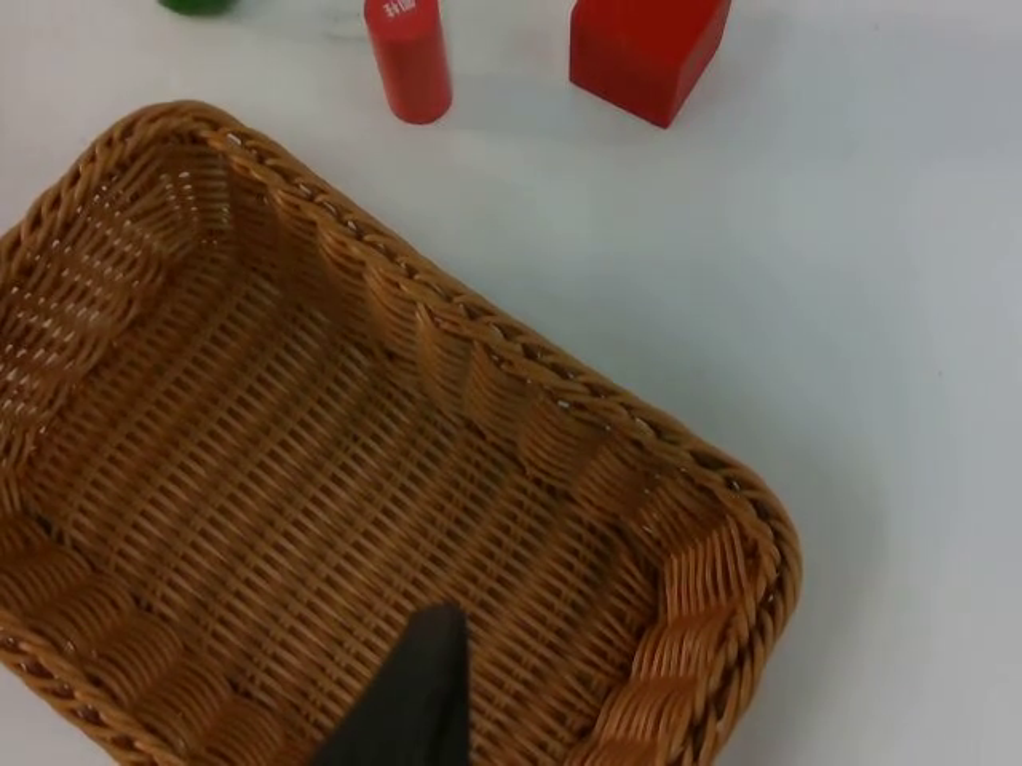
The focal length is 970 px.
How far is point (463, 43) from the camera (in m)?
0.44
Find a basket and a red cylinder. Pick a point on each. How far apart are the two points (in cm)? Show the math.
Basket: at (369, 477), depth ≈ 37.4 cm
Red cylinder: at (409, 58), depth ≈ 38.4 cm
Difference in the image plane ≈ 16.5 cm
Depth difference = 38.4 − 37.4 = 1.0 cm
Distance = √(difference in the image plane² + depth difference²) = √(16.5² + 1.0²) = 16.5 cm
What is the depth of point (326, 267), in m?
0.37
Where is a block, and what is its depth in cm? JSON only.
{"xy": [645, 50], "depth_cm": 38.2}
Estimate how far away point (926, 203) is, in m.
0.41
